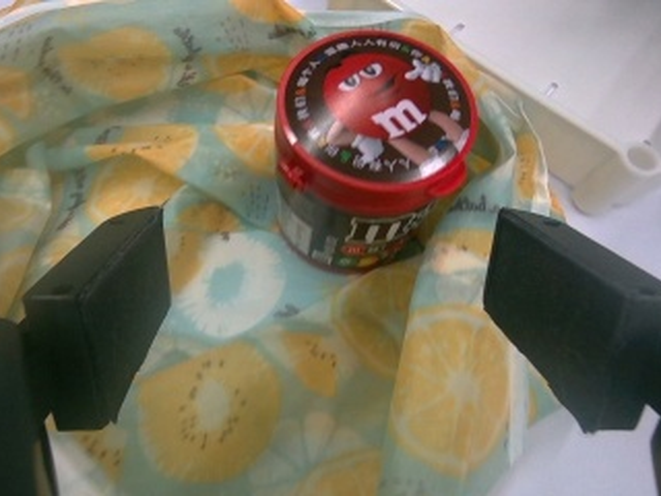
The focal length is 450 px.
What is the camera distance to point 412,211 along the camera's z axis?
14.9cm

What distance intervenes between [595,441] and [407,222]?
0.368 ft

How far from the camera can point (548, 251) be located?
0.283ft

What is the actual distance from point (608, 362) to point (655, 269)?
6.85 inches

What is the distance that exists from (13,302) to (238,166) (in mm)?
102

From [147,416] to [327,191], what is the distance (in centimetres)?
8.9

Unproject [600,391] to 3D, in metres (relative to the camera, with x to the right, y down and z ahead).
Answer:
(0.044, 0.024, 0.077)

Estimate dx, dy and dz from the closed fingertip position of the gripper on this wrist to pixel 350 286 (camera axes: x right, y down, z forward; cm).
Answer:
(0.6, 1.4, 8.1)

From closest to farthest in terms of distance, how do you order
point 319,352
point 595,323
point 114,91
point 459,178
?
point 595,323 → point 459,178 → point 319,352 → point 114,91

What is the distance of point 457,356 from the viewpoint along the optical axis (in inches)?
5.63

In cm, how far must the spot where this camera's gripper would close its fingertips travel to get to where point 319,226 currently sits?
5.1

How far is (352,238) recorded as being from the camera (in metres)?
0.163

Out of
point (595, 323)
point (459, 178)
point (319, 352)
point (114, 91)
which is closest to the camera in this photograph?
point (595, 323)

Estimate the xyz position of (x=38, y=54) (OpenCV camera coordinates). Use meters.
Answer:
(-0.113, -0.075, 0.164)

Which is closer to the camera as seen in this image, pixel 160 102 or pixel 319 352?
pixel 319 352

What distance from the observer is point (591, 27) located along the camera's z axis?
28.5 centimetres

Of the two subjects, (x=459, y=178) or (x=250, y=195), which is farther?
(x=250, y=195)

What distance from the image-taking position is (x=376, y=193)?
0.445ft

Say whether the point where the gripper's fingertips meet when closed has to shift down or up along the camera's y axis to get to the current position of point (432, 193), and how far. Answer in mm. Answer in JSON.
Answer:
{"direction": "up", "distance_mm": 19}

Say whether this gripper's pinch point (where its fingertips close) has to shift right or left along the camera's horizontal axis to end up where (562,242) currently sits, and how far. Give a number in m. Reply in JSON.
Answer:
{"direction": "right", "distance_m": 0.042}

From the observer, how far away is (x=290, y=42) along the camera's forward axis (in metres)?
0.213

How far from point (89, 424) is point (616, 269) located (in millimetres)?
93

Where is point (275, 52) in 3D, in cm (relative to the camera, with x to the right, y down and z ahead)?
(-2.6, -9.3, 21.2)

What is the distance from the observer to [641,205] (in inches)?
9.06

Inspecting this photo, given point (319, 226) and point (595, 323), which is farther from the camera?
point (319, 226)

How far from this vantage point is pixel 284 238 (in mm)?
198

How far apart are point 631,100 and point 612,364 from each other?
0.246 metres
